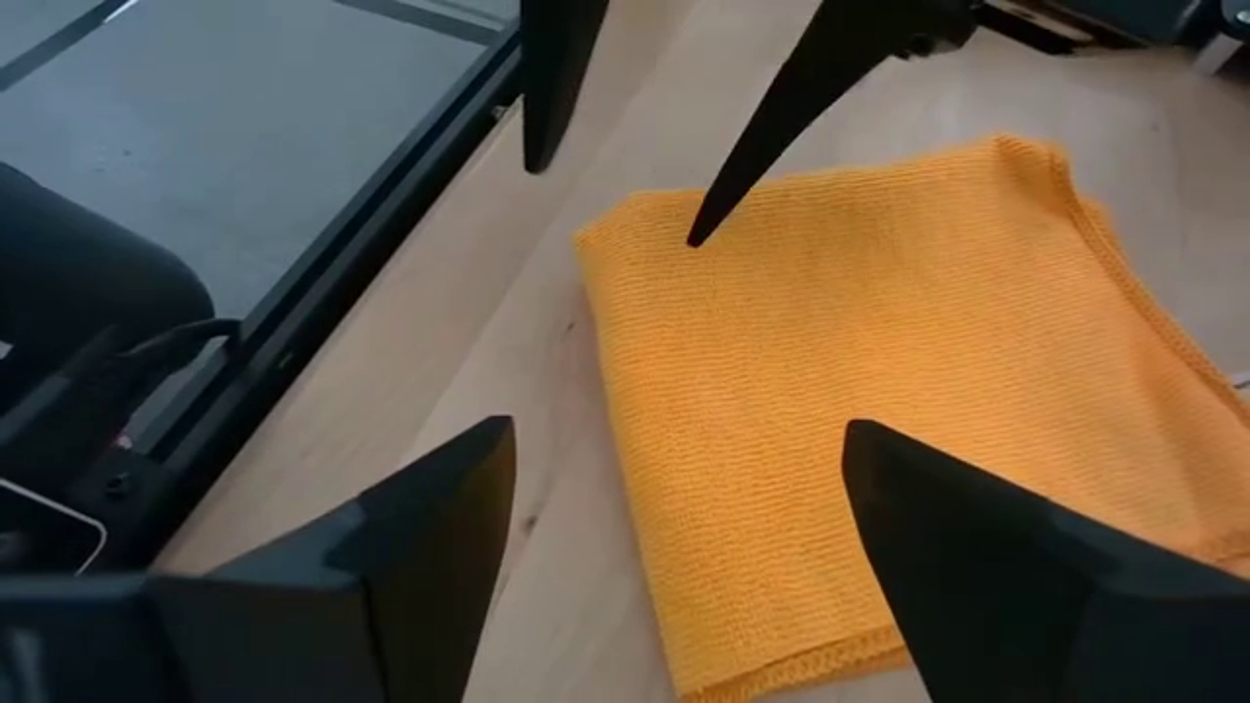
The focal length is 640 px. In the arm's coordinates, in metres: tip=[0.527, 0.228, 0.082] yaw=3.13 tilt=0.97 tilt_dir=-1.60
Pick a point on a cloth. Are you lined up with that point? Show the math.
Cloth: pixel (913, 295)
Going straight down, the gripper lands at: (661, 579)
Gap right in the image ≈ 0.090 m
Gap up in the image ≈ 0.095 m
Image right, in the arm's axes = (cos(yaw), sin(yaw)) = (cos(3.13), sin(3.13)) = (-1.000, 0.012)
Image up, in the arm's axes = (-sin(yaw), cos(yaw)) = (-0.012, -1.000)
Move = gap right * image right + gap up * image up = 0.090 * (-1.000, 0.012) + 0.095 * (-0.012, -1.000) = (-0.091, -0.094) m
Target = tip + move = (0.527, 0.228) + (-0.091, -0.094) = (0.436, 0.134) m
Length of the move = sqrt((-0.091)^2 + (-0.094)^2) = 0.131 m
Lined up (within 0.02 m)? 0.131 >= 0.02, so no
